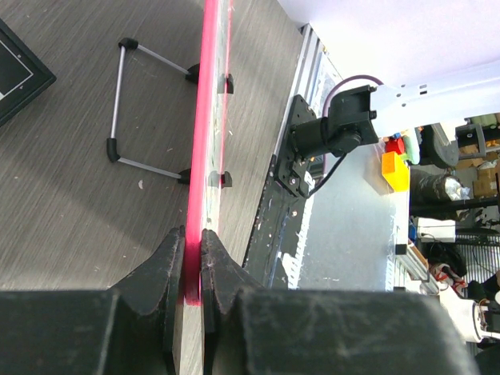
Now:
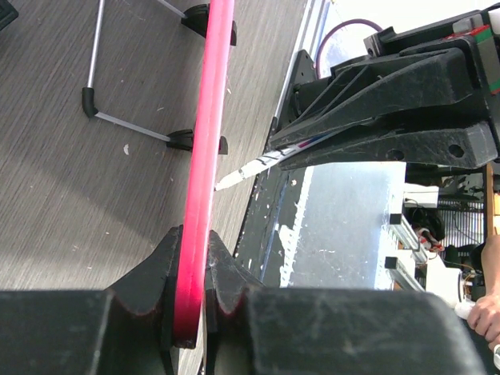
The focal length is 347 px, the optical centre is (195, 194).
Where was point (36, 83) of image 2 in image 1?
[67, 131]
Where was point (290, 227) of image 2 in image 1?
[293, 255]
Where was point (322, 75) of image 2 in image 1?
[317, 116]
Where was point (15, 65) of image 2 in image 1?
[52, 117]
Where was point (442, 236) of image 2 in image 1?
[464, 271]
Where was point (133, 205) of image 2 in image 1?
[146, 233]
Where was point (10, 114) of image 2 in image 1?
[46, 156]
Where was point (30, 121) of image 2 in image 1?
[62, 162]
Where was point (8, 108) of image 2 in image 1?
[45, 151]
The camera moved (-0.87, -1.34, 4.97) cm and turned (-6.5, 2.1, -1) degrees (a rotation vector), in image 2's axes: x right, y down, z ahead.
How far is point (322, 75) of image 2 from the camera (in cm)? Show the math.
In image 1: (317, 116)
Lens distortion: small
Corrected for the turn = (317, 116) rotated by (6.5, -2.1, 1) degrees = (308, 77)
Parallax in x = 308 − 322 = -14 px
Pixels from centre = 308 − 195 = 113 px
Depth = (focal length × move right − pixels from centre × move ahead) / parallax = (347 × (-0.87) − 113 × 4.97) / (-14) = (-301.89 − 561.61) / (-14) = -863.5 / (-14) = 61.7 cm
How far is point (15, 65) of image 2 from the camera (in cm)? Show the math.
In image 1: (52, 117)
Lens distortion: small
Corrected for the turn = (52, 117) rotated by (6.5, -2.1, 1) degrees = (34, 70)
Parallax in x = 34 − 15 = 19 px
Pixels from centre = 34 − 195 = -161 px
Depth = (focal length × move right − pixels from centre × move ahead) / parallax = (347 × (-0.87) − (-161) × 4.97) / 19 = (-301.89 − (-800.17)) / 19 = 498.28 / 19 = 26.2 cm
